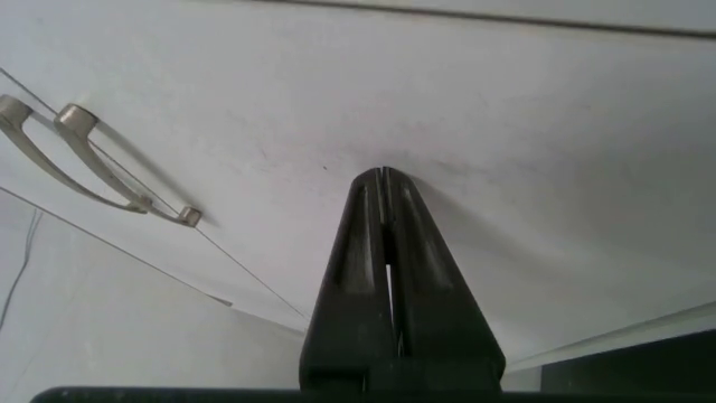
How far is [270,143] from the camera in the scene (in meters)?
0.171

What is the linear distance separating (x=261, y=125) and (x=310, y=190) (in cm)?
5.1

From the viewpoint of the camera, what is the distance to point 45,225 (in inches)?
41.84

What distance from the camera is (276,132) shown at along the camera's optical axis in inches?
6.28

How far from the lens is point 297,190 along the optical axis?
0.204 metres

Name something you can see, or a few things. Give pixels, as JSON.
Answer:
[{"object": "handles", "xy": [76, 115]}]

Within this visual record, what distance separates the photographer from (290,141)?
6.39 inches

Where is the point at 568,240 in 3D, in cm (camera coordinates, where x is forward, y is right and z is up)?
(15.7, 9.2, -1.7)

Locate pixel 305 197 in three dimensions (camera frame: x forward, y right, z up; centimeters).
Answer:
(20.7, -2.8, 0.1)

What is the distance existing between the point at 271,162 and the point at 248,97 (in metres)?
0.049

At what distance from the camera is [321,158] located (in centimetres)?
16.7

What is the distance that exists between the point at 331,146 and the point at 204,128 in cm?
6.8

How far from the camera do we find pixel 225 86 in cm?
14.1

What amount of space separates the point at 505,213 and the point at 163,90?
15.8 cm

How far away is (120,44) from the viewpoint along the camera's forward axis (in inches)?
5.57
